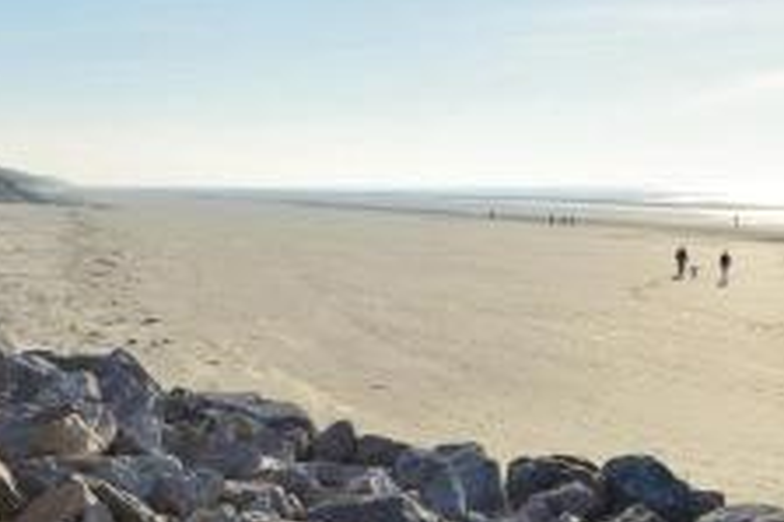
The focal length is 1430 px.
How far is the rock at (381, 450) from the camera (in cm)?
842.2
